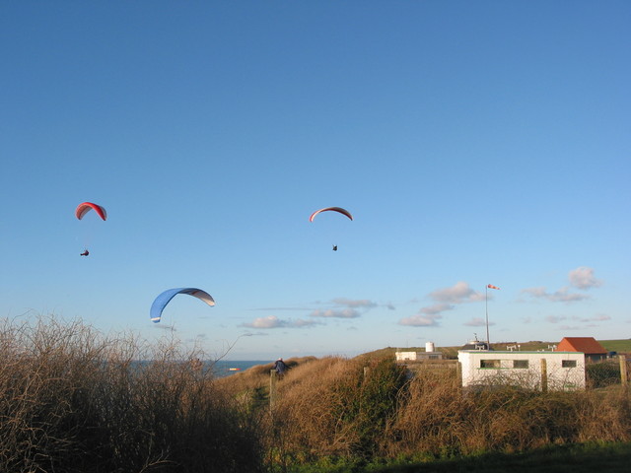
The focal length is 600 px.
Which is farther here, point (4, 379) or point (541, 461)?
point (541, 461)

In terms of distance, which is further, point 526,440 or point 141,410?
point 526,440

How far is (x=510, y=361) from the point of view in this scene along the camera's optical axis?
663 inches

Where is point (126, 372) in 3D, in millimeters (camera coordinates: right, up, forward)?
(-2093, -1514, 6660)

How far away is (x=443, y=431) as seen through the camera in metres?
11.9

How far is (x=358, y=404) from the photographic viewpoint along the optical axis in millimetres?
11875

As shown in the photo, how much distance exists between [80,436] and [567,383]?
1115 centimetres

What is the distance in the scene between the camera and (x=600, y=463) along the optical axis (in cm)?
1074

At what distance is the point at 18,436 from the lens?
5297 mm

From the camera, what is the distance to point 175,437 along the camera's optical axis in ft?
21.4

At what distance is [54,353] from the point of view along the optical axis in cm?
607

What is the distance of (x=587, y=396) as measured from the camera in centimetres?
1290

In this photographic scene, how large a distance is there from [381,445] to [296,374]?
1059 cm

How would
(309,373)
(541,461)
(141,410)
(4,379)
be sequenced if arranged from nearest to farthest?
(4,379) → (141,410) → (541,461) → (309,373)

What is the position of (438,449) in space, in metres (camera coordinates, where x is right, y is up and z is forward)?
(2.40, -4.17, 11.74)

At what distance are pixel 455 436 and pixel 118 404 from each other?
7756 mm

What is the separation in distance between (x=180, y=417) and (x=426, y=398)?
6.57 metres

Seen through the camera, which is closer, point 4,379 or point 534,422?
point 4,379

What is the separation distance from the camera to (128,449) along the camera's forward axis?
624cm

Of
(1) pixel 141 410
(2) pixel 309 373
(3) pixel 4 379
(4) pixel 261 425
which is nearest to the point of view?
(3) pixel 4 379

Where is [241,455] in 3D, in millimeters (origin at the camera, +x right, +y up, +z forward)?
(-868, -2559, 7008)

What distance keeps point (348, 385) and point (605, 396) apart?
5702 millimetres

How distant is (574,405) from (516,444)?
67.4 inches
